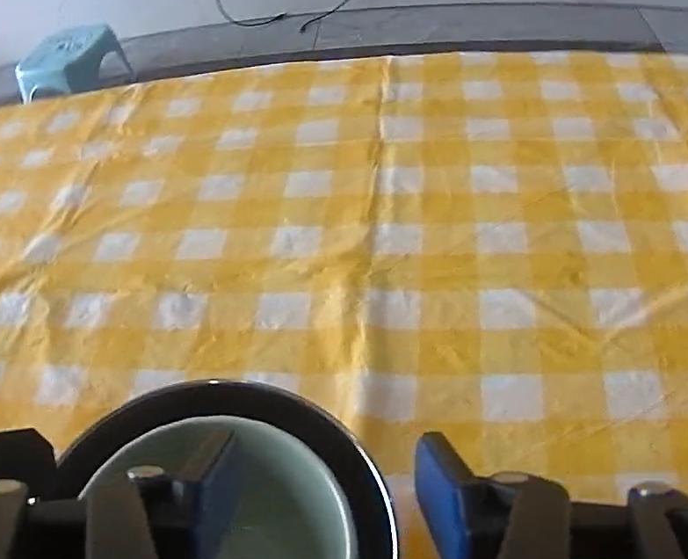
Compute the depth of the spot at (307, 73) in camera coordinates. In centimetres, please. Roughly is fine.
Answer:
Approximately 55 cm
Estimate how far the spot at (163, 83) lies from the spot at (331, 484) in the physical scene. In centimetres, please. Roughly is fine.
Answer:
Approximately 48 cm
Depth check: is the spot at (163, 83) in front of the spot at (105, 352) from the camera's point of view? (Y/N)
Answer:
N
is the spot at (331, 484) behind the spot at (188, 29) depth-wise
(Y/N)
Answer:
N
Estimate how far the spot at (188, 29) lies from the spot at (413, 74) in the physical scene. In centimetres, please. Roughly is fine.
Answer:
Approximately 122 cm
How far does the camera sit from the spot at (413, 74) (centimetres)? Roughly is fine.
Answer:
Approximately 53 cm
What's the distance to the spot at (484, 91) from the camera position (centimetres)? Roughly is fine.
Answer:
Approximately 50 cm
